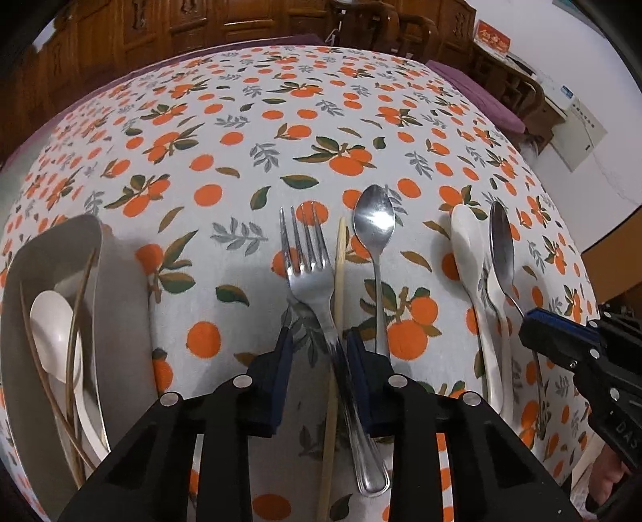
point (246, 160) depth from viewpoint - 179mm
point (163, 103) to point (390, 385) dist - 370mm
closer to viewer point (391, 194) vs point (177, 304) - point (177, 304)
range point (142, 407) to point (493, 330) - 227mm
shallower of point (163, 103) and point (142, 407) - point (142, 407)
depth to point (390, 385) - 75mm
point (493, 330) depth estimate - 148mm
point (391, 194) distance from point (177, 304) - 171mm
